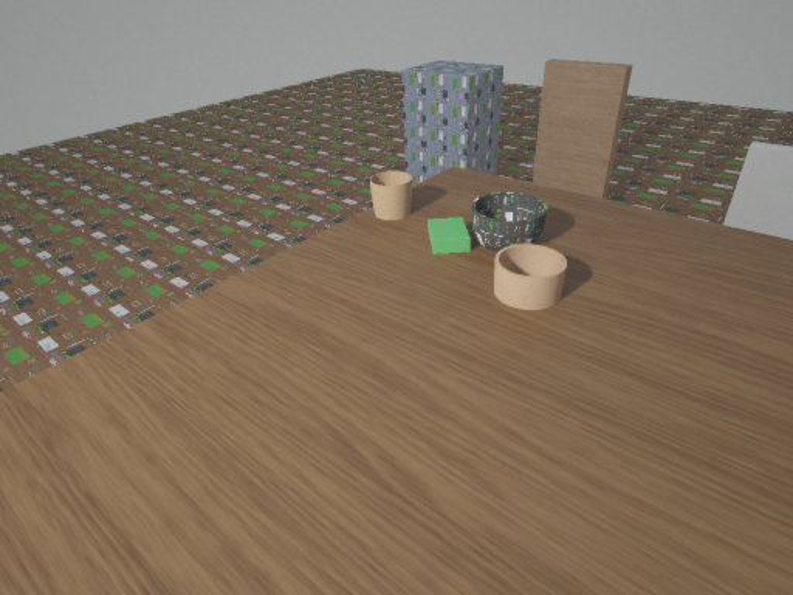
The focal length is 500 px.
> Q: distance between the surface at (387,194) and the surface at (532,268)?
26.9 cm.
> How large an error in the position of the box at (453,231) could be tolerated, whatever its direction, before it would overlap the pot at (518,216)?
0.8 cm.
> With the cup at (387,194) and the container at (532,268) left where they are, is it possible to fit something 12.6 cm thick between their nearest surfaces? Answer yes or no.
Yes.
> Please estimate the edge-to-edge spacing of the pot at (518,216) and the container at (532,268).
4.4 cm.
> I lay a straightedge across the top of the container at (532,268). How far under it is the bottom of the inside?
4.1 cm.
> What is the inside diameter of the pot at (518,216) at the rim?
9.7 cm.
